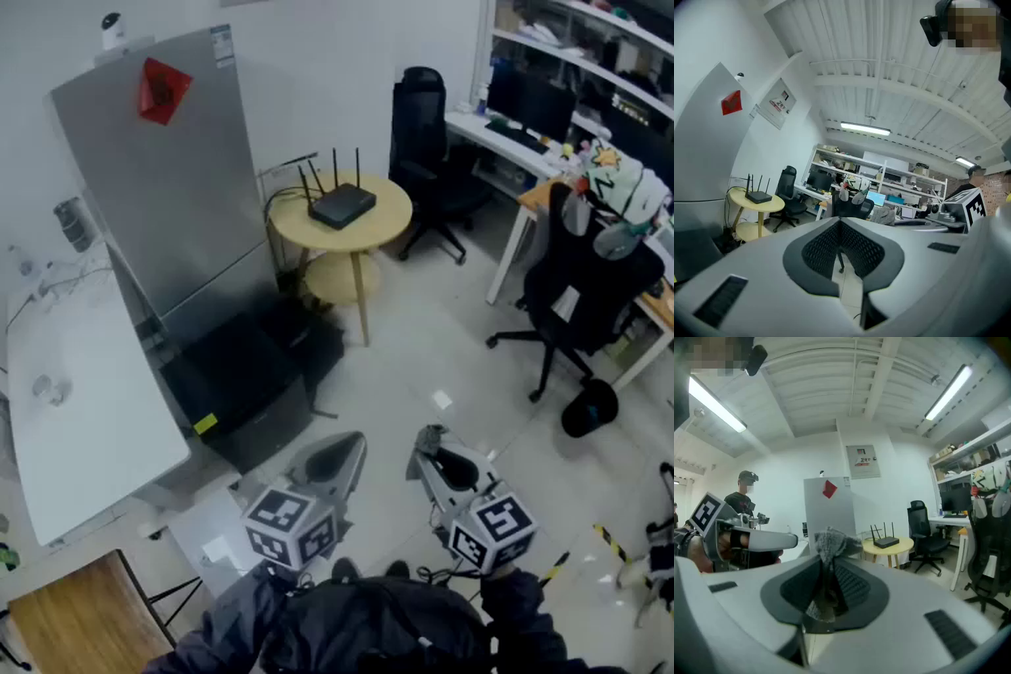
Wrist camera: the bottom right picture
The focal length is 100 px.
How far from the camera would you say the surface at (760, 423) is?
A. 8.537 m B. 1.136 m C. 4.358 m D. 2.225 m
B. 1.136 m

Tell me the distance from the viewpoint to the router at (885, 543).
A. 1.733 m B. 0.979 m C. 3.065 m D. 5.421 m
B. 0.979 m

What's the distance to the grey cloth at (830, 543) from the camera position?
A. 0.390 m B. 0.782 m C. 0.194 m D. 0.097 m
D. 0.097 m

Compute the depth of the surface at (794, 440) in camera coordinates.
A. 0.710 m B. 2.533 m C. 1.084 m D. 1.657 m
D. 1.657 m

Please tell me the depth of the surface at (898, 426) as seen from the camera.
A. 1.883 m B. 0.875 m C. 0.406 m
A. 1.883 m

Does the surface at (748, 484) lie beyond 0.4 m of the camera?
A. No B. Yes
B. Yes

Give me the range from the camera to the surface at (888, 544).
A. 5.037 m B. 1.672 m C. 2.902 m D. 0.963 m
D. 0.963 m

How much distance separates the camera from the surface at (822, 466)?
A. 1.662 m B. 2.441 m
A. 1.662 m

